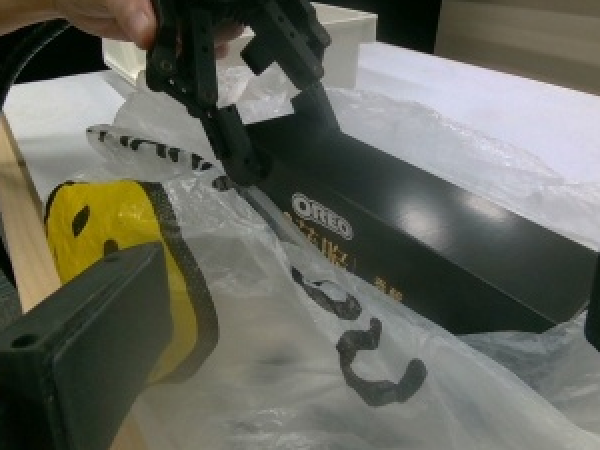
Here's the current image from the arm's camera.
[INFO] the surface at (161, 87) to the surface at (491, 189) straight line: 21.8 centimeters.
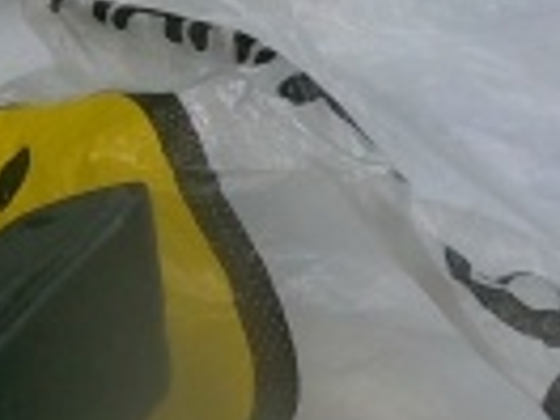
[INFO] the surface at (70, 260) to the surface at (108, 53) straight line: 13.5 centimeters.
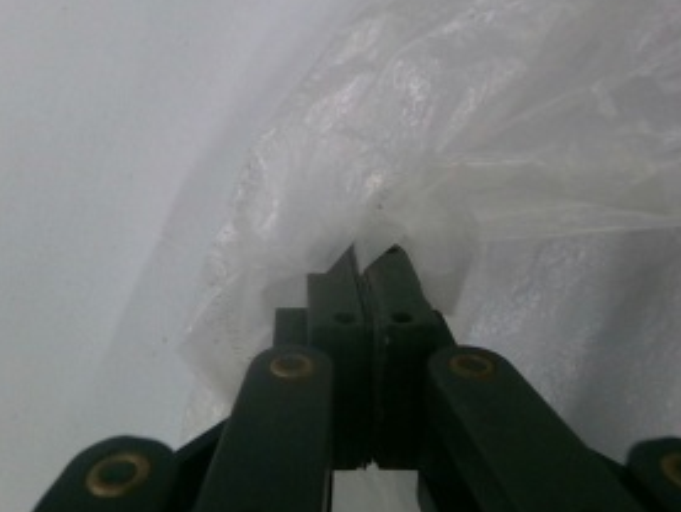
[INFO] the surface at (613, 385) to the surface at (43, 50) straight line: 14.3 centimeters.
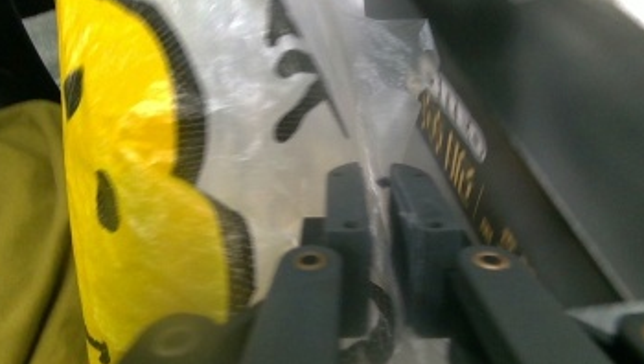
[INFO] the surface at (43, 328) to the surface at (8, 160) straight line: 11.3 centimeters.
